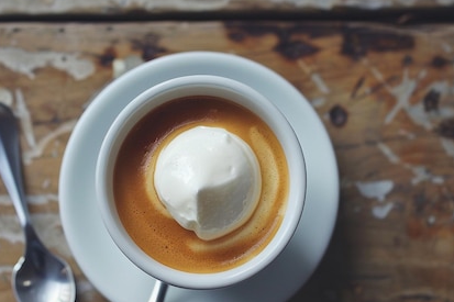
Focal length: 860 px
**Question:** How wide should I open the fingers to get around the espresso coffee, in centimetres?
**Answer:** approx. 8.4 cm

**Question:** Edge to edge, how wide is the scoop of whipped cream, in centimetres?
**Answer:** approx. 5.1 cm

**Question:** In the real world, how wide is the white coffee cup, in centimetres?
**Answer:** approx. 9.8 cm

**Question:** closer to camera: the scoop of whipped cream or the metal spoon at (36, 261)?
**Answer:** the scoop of whipped cream

